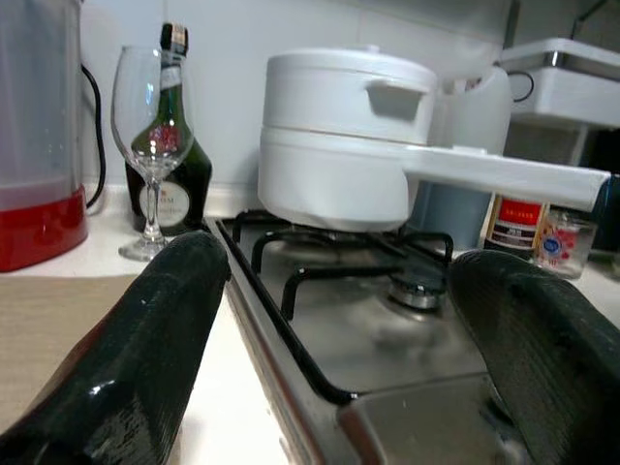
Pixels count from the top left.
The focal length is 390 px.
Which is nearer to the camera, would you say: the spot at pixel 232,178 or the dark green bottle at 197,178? the dark green bottle at 197,178
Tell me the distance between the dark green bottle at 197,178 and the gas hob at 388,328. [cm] 30.5 cm
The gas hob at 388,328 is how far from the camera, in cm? 28.6 cm
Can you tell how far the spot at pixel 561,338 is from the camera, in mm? 62 mm
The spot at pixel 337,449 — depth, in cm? 16.7 cm
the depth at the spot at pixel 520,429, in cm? 7.6 cm
